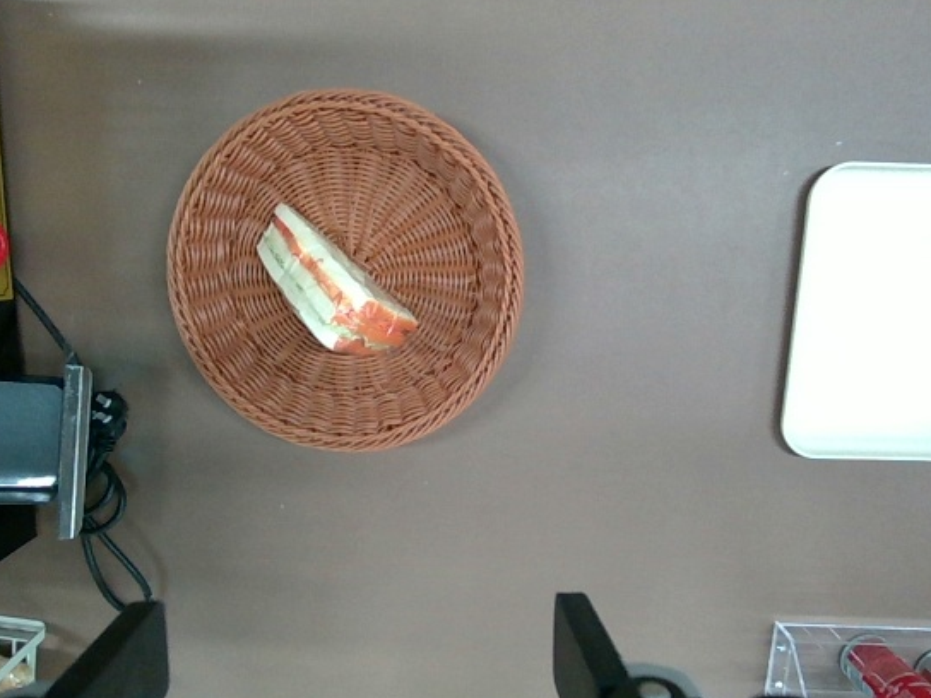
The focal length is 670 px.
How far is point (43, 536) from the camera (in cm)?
64.9
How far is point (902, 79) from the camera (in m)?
0.561
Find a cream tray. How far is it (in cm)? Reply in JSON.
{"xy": [901, 313], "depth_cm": 59.5}
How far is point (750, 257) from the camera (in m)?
0.590
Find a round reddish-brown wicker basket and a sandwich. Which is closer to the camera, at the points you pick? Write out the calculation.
Round reddish-brown wicker basket: pixel (250, 382), depth ≈ 58.0 cm
Sandwich: pixel (332, 283), depth ≈ 48.8 cm
Comparison: 48.8 < 58.0
Closer to the camera: sandwich
